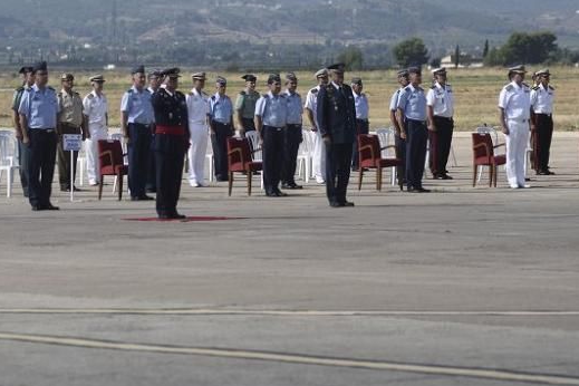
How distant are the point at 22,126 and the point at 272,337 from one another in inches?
581

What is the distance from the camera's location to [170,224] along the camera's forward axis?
917 inches

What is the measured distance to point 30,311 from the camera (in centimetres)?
1400

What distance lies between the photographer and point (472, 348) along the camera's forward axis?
12.0 metres

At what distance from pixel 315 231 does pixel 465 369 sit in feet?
36.0

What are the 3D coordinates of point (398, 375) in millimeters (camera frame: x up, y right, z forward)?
(-975, 584, 10947)

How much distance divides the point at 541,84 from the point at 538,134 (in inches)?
41.2

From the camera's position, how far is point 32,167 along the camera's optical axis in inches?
1034

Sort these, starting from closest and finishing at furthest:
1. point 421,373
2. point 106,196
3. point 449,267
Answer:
1. point 421,373
2. point 449,267
3. point 106,196

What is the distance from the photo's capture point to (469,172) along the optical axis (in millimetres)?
37309

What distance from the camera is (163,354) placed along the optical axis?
11.8m

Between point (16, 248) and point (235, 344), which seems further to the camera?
point (16, 248)

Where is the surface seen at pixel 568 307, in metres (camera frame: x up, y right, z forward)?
(-0.79, 1.94, 14.26)

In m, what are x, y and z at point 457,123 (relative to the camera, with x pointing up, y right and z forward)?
(2.25, 5.43, 65.83)

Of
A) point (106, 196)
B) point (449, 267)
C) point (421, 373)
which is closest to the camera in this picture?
point (421, 373)

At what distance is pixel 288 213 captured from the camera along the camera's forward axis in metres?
25.5

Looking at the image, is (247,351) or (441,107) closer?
(247,351)

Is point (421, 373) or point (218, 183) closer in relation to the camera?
point (421, 373)

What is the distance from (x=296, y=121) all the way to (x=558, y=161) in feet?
33.0

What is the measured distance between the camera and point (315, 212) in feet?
84.3

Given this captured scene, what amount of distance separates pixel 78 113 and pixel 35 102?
4.84 meters

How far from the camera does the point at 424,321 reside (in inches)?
527

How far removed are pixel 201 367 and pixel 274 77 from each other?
20.2m
